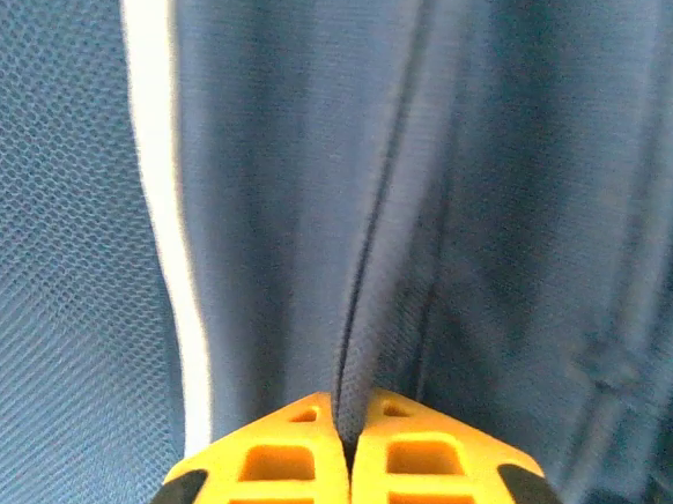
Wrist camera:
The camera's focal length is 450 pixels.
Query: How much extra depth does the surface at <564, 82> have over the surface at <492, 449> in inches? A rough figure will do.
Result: Roughly 1 inch.
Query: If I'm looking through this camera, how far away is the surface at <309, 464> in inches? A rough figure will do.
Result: Roughly 3 inches.
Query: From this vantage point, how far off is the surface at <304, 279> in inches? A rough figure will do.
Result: Roughly 4 inches.
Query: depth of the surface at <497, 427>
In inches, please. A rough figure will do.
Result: Roughly 4 inches.
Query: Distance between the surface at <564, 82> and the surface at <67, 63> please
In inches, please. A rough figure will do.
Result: Roughly 4 inches.
